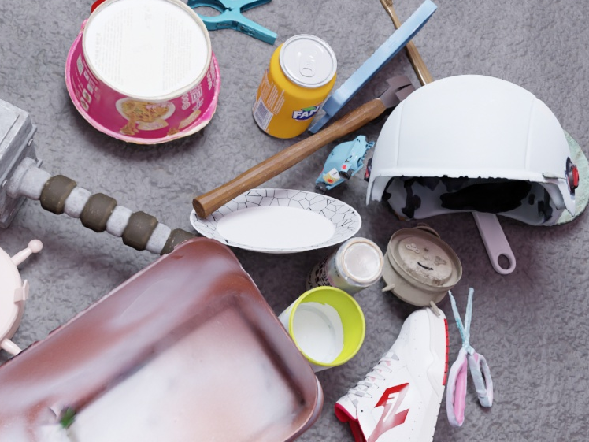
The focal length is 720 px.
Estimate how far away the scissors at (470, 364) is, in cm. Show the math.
Opposite edges: (452, 294), (452, 426)
Real span across the view ≈ 15.2 cm
Apparent span = 426 - 294 = 132 px
Depth = focal length · real span / apparent span = 720 · 15.2 / 132 = 82.9 cm
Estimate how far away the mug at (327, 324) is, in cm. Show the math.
Opposite edges: (302, 294), (351, 358)
Real span across the view ≈ 9.0 cm
Apparent span = √((351 - 302)² + (358 - 294)²) = 81 px
Depth = focal length · real span / apparent span = 720 · 9.0 / 81 = 80.0 cm
